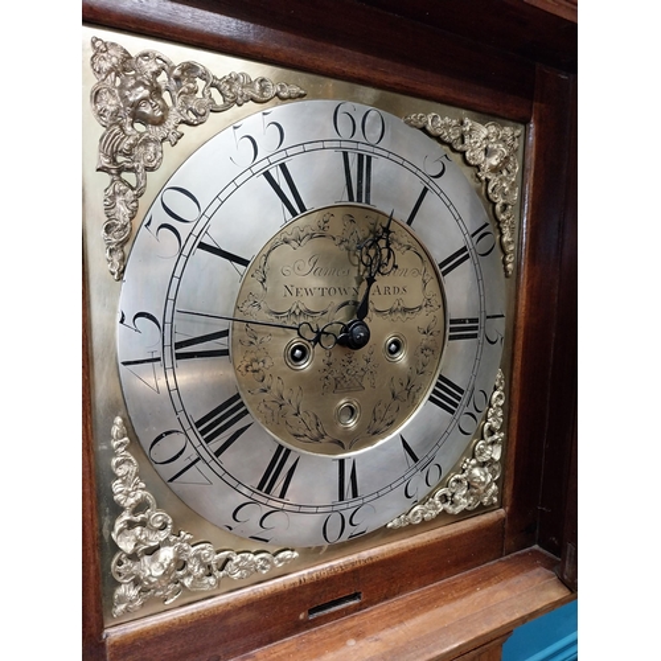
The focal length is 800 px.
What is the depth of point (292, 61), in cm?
46.5
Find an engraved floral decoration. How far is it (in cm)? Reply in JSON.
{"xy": [154, 119], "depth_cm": 43.5}
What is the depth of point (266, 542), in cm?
49.2
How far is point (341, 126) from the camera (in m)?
0.483
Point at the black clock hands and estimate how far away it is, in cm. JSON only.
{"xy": [302, 328], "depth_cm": 48.4}
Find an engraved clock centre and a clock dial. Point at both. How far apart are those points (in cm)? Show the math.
Engraved clock centre: pixel (339, 331), depth ≈ 49.8 cm
Clock dial: pixel (312, 323), depth ≈ 48.8 cm
Gap across the image ≈ 1.7 cm
Depth gap = 49.8 - 48.8 = 1.0 cm
Distance = sqrt(gap across the image^2 + depth gap^2) = sqrt(1.7^2 + 1.0^2) = 2.0 cm
